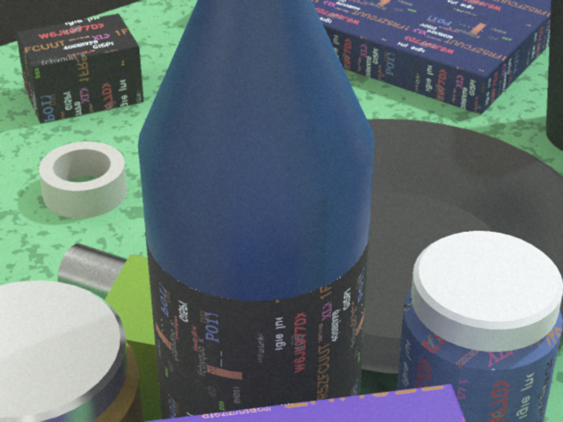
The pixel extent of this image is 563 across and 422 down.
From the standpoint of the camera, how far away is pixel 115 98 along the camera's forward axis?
73.2cm

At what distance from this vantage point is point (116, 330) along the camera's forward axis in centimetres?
43.5

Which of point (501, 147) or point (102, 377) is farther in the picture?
point (501, 147)

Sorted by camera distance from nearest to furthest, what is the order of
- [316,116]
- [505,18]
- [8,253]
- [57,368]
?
[316,116], [57,368], [8,253], [505,18]

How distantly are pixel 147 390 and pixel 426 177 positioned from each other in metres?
0.229

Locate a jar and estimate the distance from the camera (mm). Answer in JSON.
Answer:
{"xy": [484, 325], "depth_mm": 420}

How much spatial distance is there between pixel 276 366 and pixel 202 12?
121 millimetres

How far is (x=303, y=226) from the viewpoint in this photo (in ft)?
1.173

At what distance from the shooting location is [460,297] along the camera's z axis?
0.429 metres

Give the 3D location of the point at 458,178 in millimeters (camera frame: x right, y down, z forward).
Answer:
(99, -18, 661)

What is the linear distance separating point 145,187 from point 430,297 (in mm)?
119

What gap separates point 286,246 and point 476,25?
0.444 m

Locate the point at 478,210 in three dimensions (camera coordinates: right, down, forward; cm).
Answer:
(10.8, 0.0, 64.6)

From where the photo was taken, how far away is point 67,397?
40.8 centimetres

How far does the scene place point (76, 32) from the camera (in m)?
0.729

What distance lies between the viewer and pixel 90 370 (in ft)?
1.373

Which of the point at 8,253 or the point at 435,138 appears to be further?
the point at 435,138

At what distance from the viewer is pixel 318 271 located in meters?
0.372
